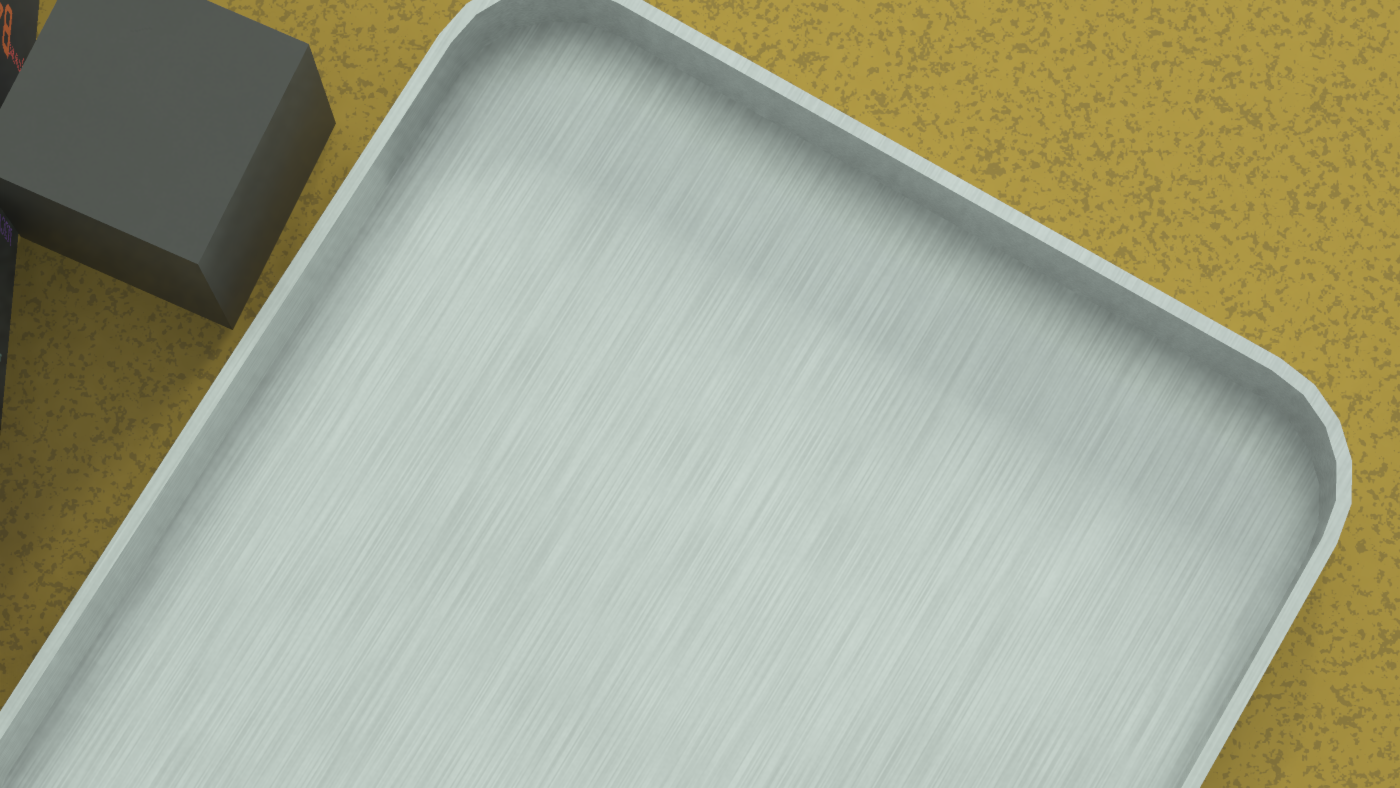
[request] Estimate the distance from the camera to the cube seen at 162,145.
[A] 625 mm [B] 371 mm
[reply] A
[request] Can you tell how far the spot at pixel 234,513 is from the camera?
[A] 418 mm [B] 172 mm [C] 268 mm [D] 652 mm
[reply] D
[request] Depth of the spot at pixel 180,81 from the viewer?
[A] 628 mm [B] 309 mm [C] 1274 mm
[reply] A
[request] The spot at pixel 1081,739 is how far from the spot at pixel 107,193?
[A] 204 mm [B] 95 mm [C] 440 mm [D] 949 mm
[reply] A
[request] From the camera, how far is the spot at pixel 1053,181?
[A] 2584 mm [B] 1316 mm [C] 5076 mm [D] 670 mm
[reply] D
